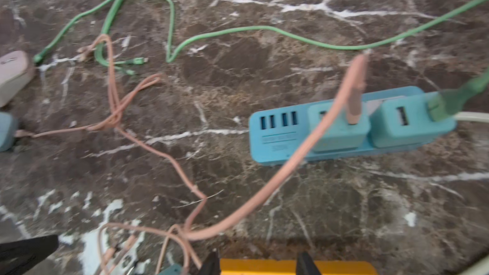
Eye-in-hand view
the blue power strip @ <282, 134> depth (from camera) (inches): 8.0
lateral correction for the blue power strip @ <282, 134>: right
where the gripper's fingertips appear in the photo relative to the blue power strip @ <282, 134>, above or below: below
